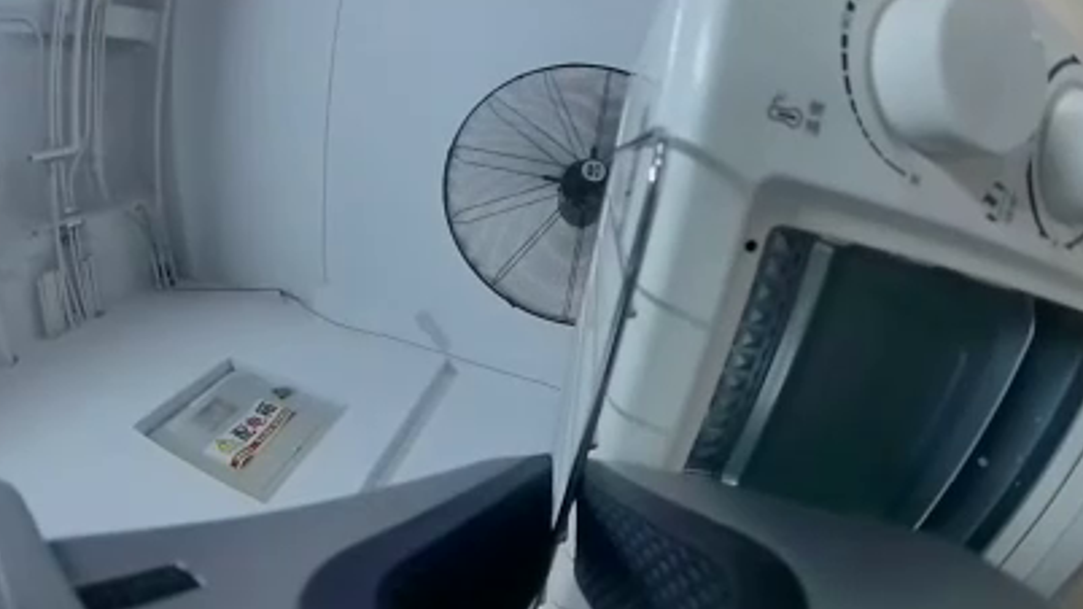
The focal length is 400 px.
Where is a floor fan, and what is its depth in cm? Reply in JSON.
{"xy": [540, 189], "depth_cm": 109.5}
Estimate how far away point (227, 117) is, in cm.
146.8
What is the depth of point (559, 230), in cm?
112.2
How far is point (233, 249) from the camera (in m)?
1.66
